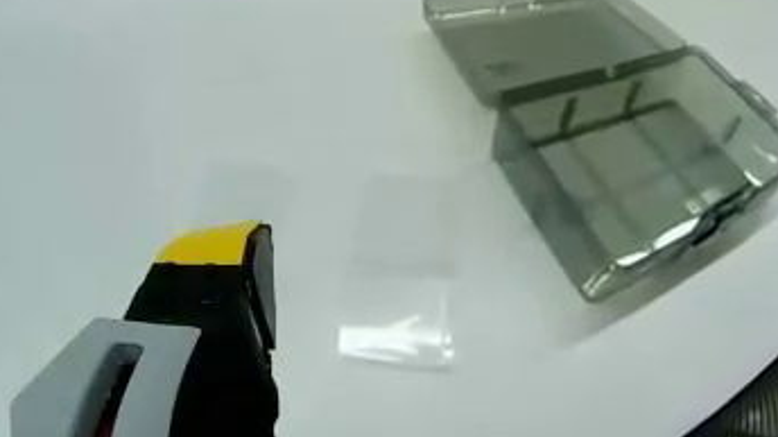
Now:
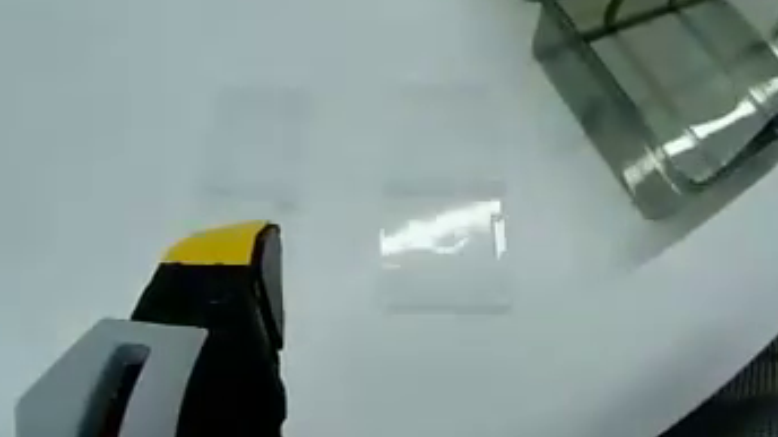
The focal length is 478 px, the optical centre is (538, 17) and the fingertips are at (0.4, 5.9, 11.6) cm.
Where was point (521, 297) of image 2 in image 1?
[465, 368]
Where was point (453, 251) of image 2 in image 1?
[405, 325]
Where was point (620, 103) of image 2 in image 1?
[562, 202]
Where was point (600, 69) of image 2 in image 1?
[546, 172]
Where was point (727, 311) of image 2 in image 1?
[665, 384]
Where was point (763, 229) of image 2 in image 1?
[703, 315]
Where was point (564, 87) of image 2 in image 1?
[518, 186]
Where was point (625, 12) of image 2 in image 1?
[580, 119]
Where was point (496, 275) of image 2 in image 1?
[443, 347]
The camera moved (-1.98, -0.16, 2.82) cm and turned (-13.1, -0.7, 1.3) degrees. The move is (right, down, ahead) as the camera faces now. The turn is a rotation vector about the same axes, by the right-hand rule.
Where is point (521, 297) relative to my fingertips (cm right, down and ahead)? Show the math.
Match in image 1: (465, 368)
Lens distortion: too large to triangulate
Depth: about 16.4 cm
Right of the camera: about -0.7 cm
Down from the camera: about 11.0 cm
Offset = (right, down, depth) - fingertips = (-0.7, 11.0, 16.4) - (0.4, 5.9, 11.6) = (-1.1, 5.1, 4.8) cm
Between the fingers? no
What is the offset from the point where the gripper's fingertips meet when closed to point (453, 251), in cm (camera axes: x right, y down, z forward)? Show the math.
Match in image 1: (405, 325)
Lens distortion: too large to triangulate
Depth: about 17.2 cm
Right of the camera: about -3.4 cm
Down from the camera: about 9.3 cm
Offset = (right, down, depth) - fingertips = (-3.4, 9.3, 17.2) - (0.4, 5.9, 11.6) = (-3.8, 3.4, 5.6) cm
Between the fingers? no
